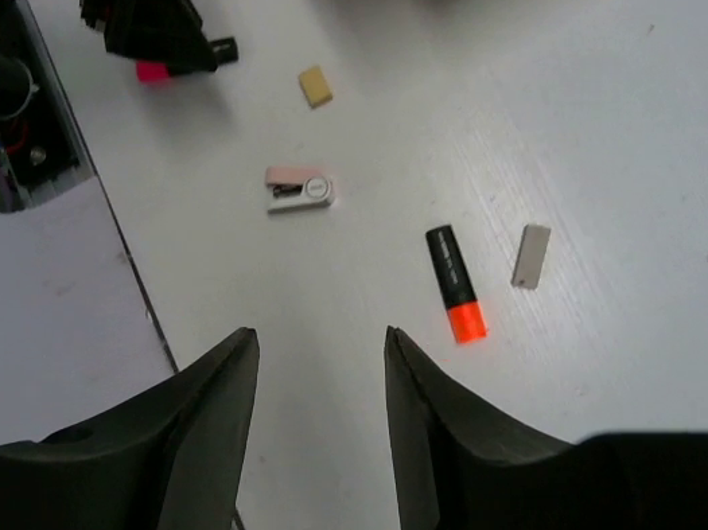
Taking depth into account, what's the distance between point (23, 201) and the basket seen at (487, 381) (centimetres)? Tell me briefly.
This photo doesn't show any basket.
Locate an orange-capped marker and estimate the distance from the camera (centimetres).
(454, 285), 46.8 cm
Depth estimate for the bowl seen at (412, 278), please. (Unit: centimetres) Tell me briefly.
I can't find the bowl in this picture.
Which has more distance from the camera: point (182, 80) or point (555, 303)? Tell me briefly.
Point (182, 80) is further.
